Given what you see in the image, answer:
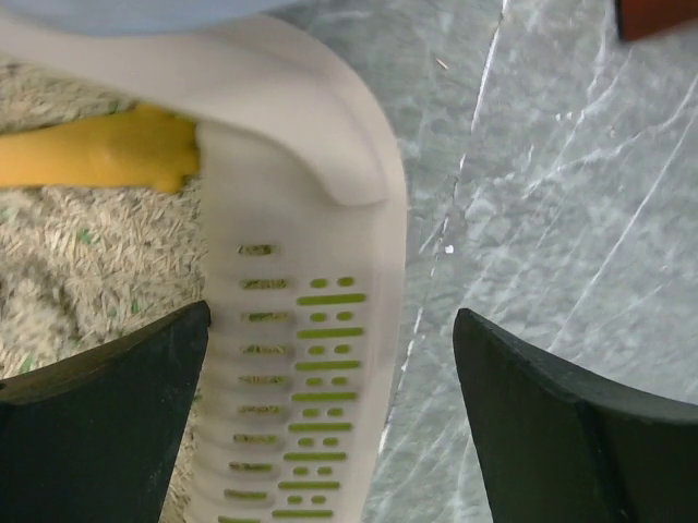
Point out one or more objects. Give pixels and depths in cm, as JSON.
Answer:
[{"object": "yellow scoop", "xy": [104, 147], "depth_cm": 17.3}, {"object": "slotted rim ledge", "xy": [295, 360], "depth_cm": 16.0}]

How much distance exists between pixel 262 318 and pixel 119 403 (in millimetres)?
67

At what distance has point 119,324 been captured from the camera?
21.1cm

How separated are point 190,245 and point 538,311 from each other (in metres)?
0.26

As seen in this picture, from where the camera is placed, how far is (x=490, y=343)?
0.11 m

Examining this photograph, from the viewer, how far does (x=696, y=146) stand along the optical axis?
361mm

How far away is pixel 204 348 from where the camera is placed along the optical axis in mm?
146

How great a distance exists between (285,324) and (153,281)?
0.309 feet

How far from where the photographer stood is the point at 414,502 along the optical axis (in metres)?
0.32

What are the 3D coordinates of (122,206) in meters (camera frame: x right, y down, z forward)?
(-0.106, -0.027, 0.200)

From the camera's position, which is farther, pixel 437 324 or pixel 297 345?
pixel 437 324

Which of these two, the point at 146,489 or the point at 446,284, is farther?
the point at 446,284

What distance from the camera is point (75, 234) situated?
0.20m

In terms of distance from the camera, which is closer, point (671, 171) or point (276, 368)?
point (276, 368)

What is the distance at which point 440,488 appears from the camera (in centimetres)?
33.1

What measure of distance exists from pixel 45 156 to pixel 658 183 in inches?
16.66

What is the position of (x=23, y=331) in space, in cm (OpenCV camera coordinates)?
(-15.0, 3.1, 19.5)

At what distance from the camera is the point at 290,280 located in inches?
6.08
